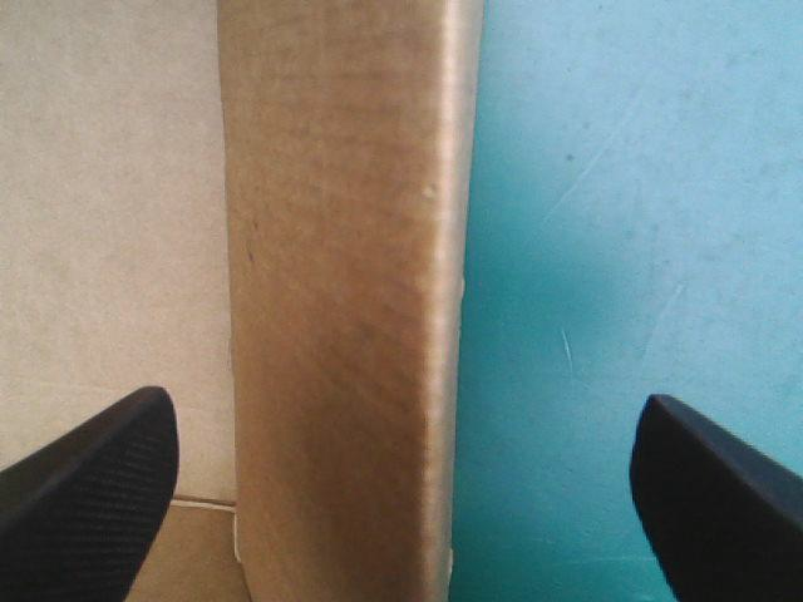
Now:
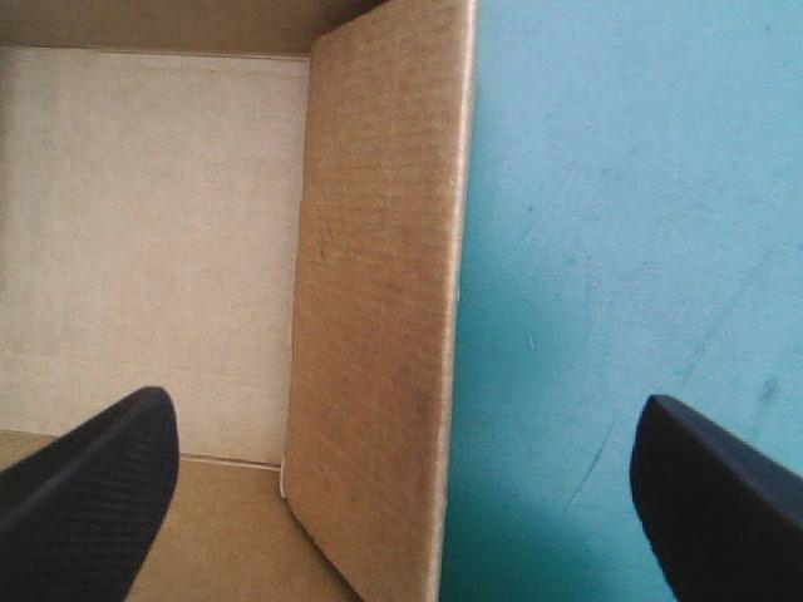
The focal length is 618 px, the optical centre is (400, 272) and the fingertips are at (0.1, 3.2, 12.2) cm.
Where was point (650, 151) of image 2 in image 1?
[758, 60]
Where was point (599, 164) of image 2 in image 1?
[677, 85]
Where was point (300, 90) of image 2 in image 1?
out of view
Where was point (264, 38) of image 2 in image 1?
out of view
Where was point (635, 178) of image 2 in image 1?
[732, 105]
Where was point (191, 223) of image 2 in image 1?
[80, 191]
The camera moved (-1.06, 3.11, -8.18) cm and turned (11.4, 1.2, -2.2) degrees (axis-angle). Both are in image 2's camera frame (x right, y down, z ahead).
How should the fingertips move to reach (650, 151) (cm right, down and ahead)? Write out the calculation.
Same point in image 1: (758, 60)
Lens distortion: small
Without the rotation = (758, 60) rotated by (-11.4, -1.2, 2.2) degrees = (731, 205)
Parallax in x = 731 - 650 = 81 px
Pixels from centre = 731 - 400 = 331 px
Depth = (focal length * move right - pixels from centre * move ahead) / parallax = (618 * (-1.06) - 331 * (-8.18)) / 81 = (-655.08 - (-2707.58)) / 81 = 2052.5 / 81 = 25.3 cm
Right of the camera = (x - centre x) * depth / focal length = (650 - 400) * 25.3 / 618 = 10.2 cm
Down from the camera = (y - centre y) * depth / focal length = (151 - 272) * 25.3 / 618 = -5.0 cm
From the fingertips = (right, down, depth) - fingertips = (10.2, -5.0, 25.3) - (0.1, 3.2, 12.2) = (10.1, -8.2, 13.1) cm
Between the fingers? no
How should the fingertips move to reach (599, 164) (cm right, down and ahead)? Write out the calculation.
Same point in image 1: (677, 85)
Lens distortion: small
Without the rotation = (677, 85) rotated by (-11.4, -1.2, 2.2) degrees = (656, 224)
Parallax in y = 224 - 164 = 60 px
Pixels from centre = 224 - 272 = -48 px
Depth = (focal length * move down - pixels from centre * move ahead) / parallax = (618 * 3.11 - (-48) * (-8.18)) / 60 = (1921.98 - 392.64) / 60 = 1529.34 / 60 = 25.5 cm
Right of the camera = (x - centre x) * depth / focal length = (599 - 400) * 25.5 / 618 = 8.2 cm
Down from the camera = (y - centre y) * depth / focal length = (164 - 272) * 25.5 / 618 = -4.5 cm
From the fingertips = (right, down, depth) - fingertips = (8.2, -4.5, 25.5) - (0.1, 3.2, 12.2) = (8.1, -7.7, 13.3) cm
Between the fingers? no
